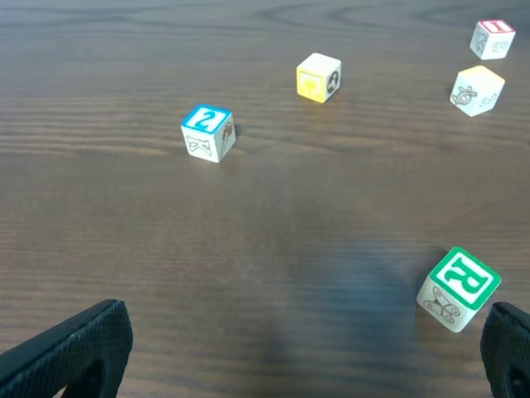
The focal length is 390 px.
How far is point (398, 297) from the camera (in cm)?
23.1
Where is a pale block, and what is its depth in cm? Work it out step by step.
Position in the image: (209, 121)
Opposite edges: (181, 128), (235, 138)
Size in pixels = sqrt((235 - 181)^2 + (138 - 128)^2) = 55 px
Real size: about 4.3 cm
Distance = focal length * real size / size in pixels = 390 * 4.3 / 55 = 30.5 cm
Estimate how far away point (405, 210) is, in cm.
27.6
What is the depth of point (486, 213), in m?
0.276
